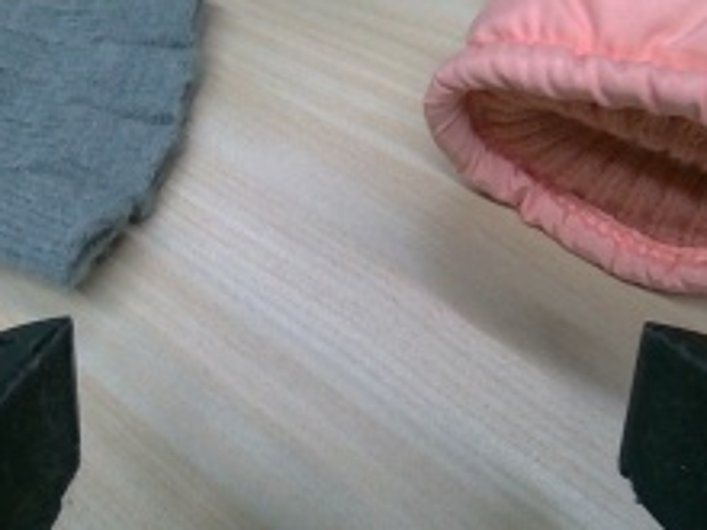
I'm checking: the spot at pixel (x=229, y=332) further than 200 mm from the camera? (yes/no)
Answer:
no
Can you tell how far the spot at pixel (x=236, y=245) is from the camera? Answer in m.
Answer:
0.150 m
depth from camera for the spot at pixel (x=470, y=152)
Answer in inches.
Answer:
5.8 in
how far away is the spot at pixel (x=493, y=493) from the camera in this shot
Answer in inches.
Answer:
4.9 in
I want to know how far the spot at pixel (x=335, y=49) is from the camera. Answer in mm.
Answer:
181 mm
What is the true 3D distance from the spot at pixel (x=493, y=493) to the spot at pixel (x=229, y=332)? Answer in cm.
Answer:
5.8 cm
